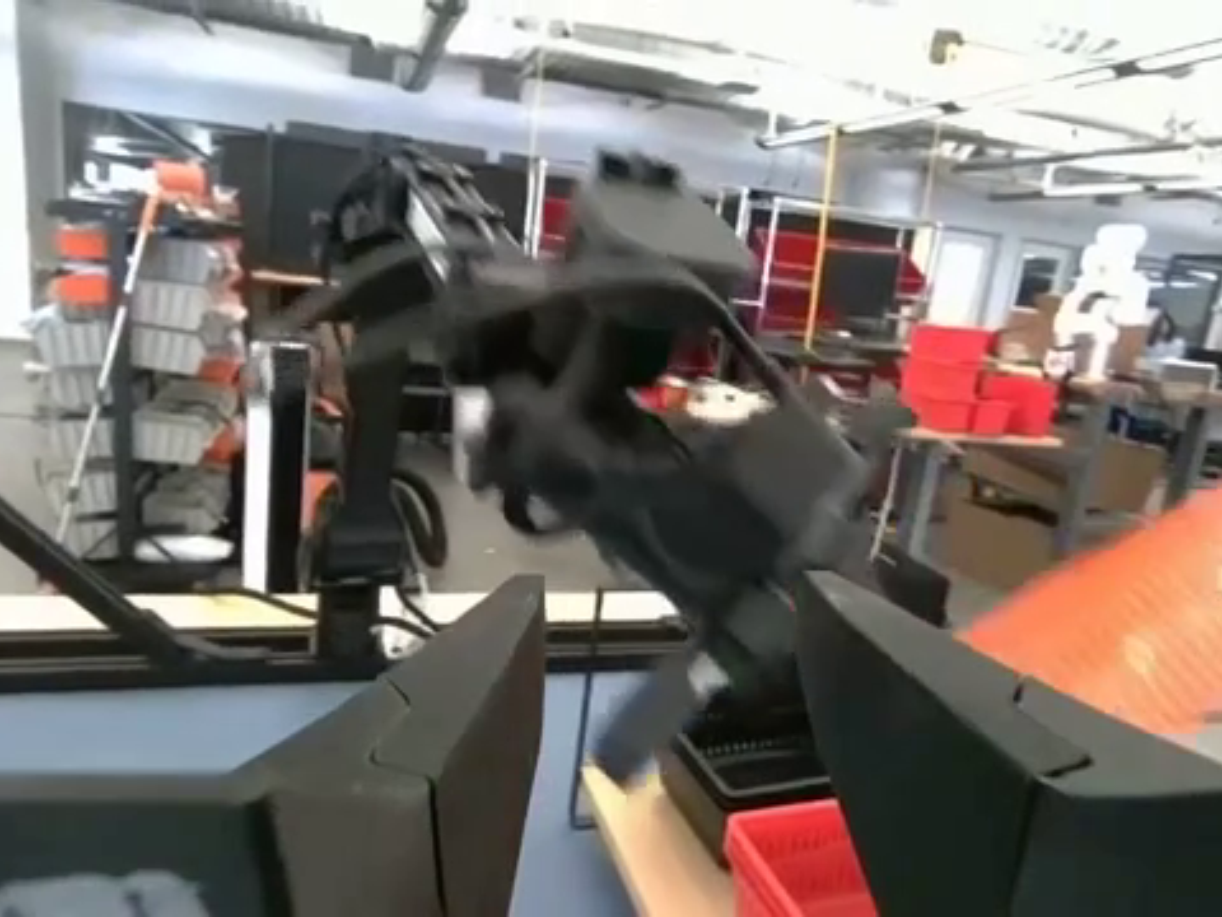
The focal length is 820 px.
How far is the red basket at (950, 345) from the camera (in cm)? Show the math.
Real size ~ 25.8 cm
Opposite edges: (910, 340), (988, 348)
Size in pixels = sqrt((988 - 910)**2 + (348 - 340)**2) = 78 px
Depth = focal length * real size / size in pixels = 820 * 25.8 / 78 = 271.2 cm
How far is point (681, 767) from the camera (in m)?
0.495
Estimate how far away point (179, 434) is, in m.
2.564
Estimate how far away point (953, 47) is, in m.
4.168
